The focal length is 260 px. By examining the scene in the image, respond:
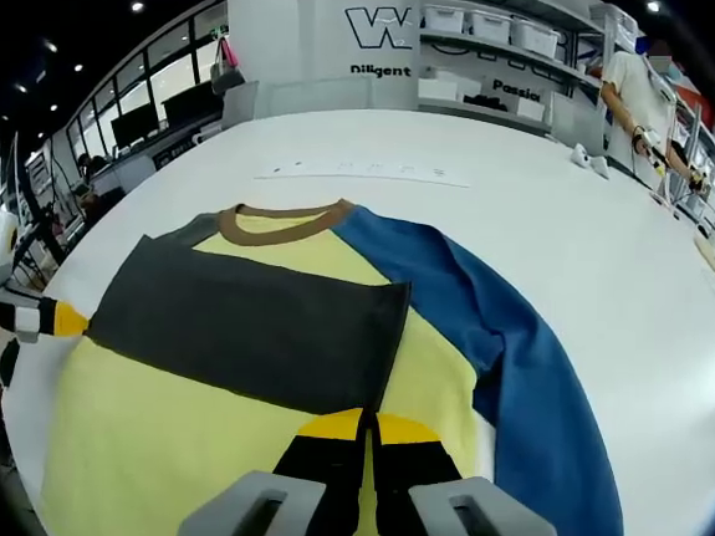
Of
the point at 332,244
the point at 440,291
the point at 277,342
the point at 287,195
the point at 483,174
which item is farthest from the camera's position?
the point at 483,174

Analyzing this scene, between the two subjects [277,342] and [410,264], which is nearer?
[277,342]

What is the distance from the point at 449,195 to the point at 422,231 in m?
0.10

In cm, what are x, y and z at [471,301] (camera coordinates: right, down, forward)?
(7.2, 2.0, 15.3)

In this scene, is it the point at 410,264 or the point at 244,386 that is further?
the point at 410,264

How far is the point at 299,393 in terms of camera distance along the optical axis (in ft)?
0.39

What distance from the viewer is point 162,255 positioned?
0.21 m

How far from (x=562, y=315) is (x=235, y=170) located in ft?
1.56

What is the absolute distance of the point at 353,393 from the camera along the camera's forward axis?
11.7cm

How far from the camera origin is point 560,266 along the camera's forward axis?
188 millimetres

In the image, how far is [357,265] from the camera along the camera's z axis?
0.19 m

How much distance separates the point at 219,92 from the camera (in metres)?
1.77

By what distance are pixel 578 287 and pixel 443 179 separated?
8.19 inches

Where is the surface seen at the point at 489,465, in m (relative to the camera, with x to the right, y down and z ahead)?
(0.064, 0.094, 0.088)

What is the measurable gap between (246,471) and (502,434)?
128mm

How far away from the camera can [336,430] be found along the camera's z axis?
8.3 centimetres

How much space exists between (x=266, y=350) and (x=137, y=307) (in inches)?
5.58

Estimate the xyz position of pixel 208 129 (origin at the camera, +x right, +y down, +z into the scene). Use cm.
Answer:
(-127.2, -121.9, 176.4)

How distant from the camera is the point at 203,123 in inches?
69.70

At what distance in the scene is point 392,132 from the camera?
1.652ft

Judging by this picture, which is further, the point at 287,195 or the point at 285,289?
the point at 287,195

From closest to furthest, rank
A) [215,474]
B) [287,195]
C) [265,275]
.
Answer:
[215,474] < [265,275] < [287,195]

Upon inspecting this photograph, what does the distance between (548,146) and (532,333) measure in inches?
30.77
